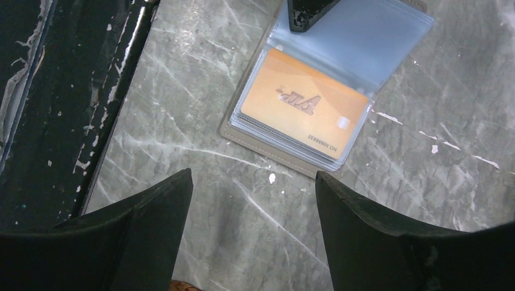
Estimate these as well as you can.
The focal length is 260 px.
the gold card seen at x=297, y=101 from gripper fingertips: 0.081 meters
